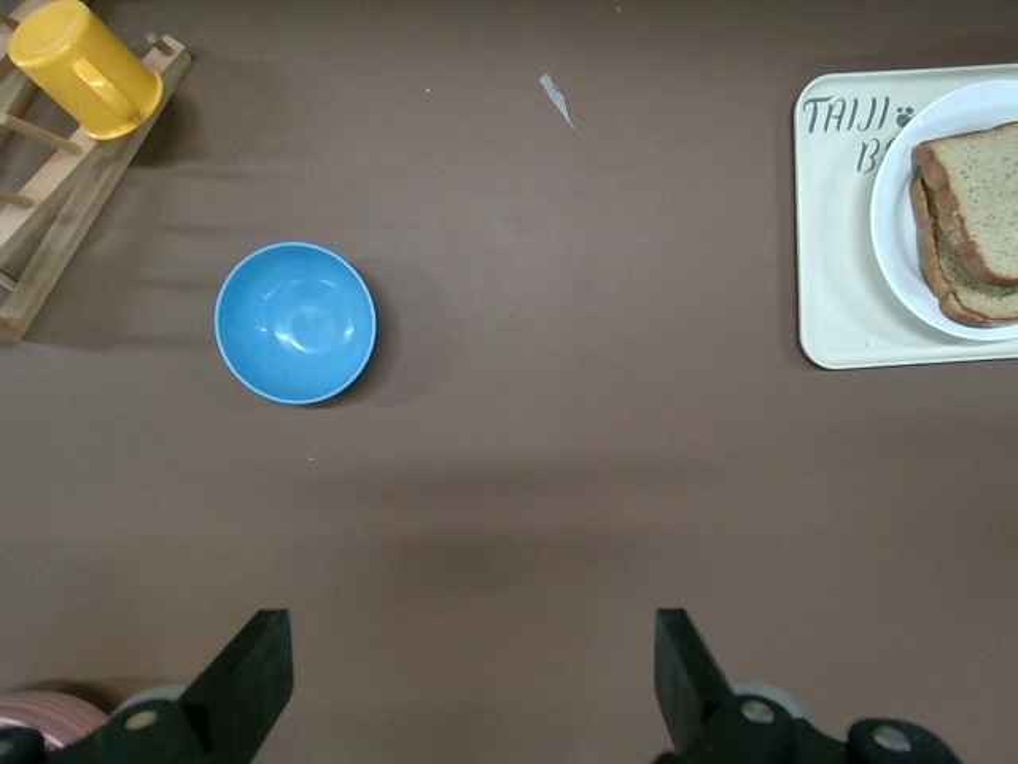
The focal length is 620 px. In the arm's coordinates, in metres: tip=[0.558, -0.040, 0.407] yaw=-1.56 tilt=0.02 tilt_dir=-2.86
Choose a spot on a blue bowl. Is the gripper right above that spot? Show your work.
Blue bowl: pixel (295, 311)
Going straight down, the gripper lands at: (500, 407)
Offset right in the image ≈ -0.181 m
Offset up in the image ≈ 0.092 m
Image right, in the arm's axes = (cos(yaw), sin(yaw)) = (cos(-1.56), sin(-1.56)) = (0.011, -1.000)
Image up, in the arm's axes = (-sin(yaw), cos(yaw)) = (1.000, 0.011)
Move = offset right × image right + offset up × image up = -0.181 × (0.011, -1.000) + 0.092 × (1.000, 0.011) = (0.090, 0.182) m
Target = tip + move = (0.558, -0.040) + (0.090, 0.182) = (0.648, 0.142) m
Length of the move = √(0.090² + 0.182²) = 0.203 m
Lined up (within 0.02 m)? 0.203 ≥ 0.02, so no
